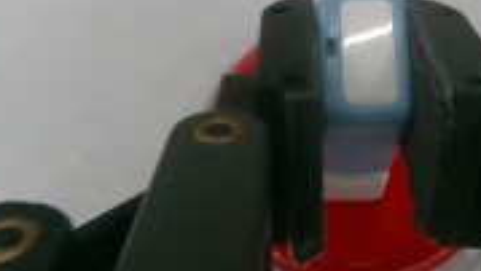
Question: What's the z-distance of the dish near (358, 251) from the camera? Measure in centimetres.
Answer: 13.7 cm.

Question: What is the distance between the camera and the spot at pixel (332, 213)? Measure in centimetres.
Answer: 14.2 cm.

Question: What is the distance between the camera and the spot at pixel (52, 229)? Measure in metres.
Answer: 0.067 m.

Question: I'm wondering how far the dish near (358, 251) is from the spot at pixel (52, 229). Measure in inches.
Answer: 3.4 in.

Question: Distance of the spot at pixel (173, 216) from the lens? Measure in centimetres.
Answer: 6.6 cm.

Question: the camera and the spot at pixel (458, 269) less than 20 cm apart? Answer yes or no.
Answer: Yes.

